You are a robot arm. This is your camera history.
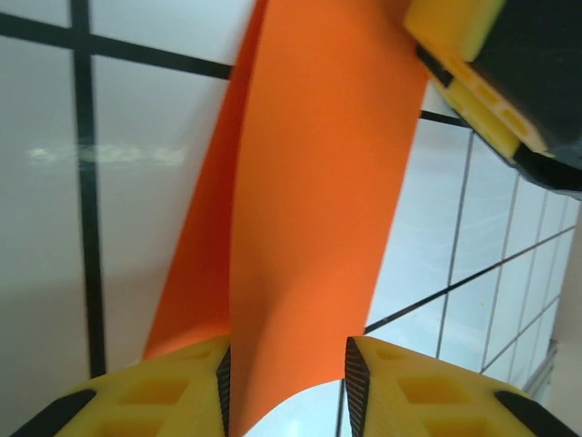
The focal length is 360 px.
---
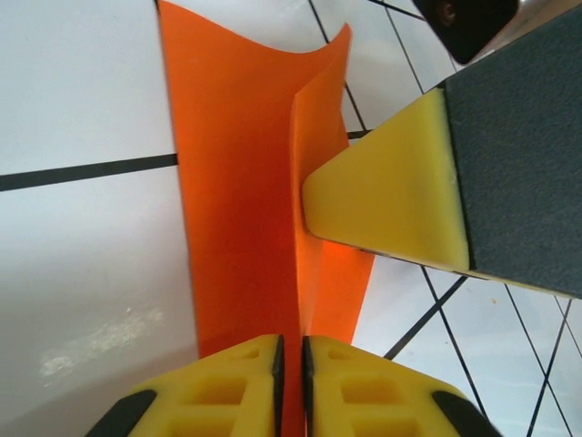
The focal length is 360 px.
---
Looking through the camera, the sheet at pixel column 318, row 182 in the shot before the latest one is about 126 millimeters away.
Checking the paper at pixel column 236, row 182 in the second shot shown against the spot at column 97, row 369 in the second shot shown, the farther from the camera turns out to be the paper at pixel column 236, row 182 in the second shot shown.
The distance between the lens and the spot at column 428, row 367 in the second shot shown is 170 millimeters.
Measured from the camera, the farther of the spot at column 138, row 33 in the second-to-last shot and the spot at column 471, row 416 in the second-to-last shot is the spot at column 138, row 33 in the second-to-last shot.
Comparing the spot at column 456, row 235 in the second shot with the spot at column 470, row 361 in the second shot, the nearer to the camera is the spot at column 456, row 235 in the second shot.
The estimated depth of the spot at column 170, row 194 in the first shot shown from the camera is 92 millimeters.
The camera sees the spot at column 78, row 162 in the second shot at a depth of 96 millimeters.
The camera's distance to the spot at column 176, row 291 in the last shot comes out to 103 millimeters.
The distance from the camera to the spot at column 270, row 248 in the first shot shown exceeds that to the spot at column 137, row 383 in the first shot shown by 48 millimeters.
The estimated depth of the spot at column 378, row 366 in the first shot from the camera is 73 millimeters.
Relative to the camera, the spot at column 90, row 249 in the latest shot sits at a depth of 91 millimeters.
